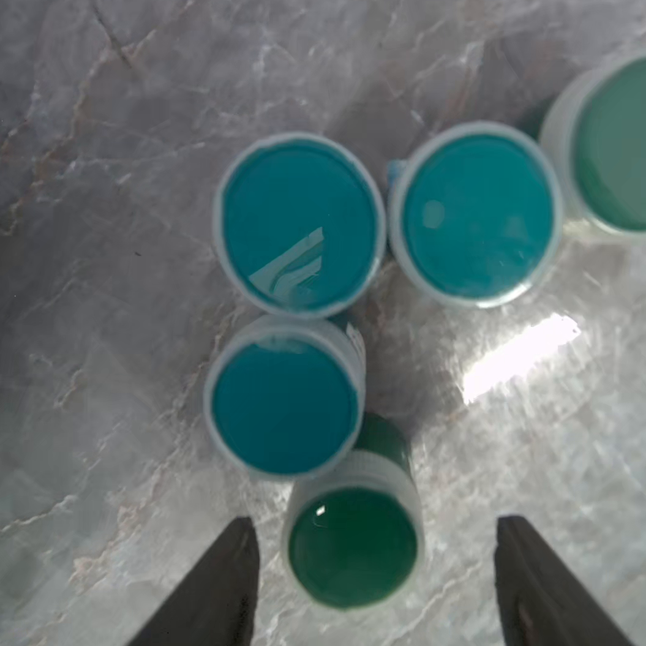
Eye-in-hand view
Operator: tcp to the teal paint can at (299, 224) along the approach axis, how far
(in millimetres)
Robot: 14mm
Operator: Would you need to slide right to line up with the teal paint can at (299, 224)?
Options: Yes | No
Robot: No
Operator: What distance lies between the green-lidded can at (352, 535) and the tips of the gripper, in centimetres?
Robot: 0.6cm
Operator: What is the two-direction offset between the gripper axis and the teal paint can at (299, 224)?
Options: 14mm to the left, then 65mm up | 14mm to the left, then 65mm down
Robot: 14mm to the left, then 65mm up
